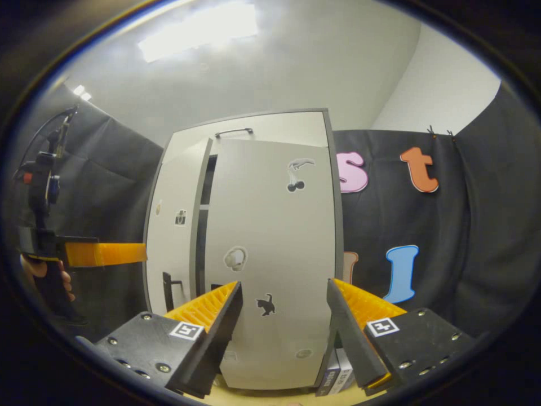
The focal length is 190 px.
- hey which is further back, the point at [373, 116] or the point at [312, 252]
- Checking the point at [373, 116] against the point at [312, 252], the farther from the camera turns out to be the point at [373, 116].
- hey which is further back, the point at [387, 123] or the point at [171, 180]
- Checking the point at [387, 123] against the point at [171, 180], the farther from the camera turns out to be the point at [387, 123].
- hey which is further back, the point at [220, 189] or the point at [415, 272]
- Checking the point at [220, 189] against the point at [415, 272], the farther from the camera turns out to be the point at [415, 272].
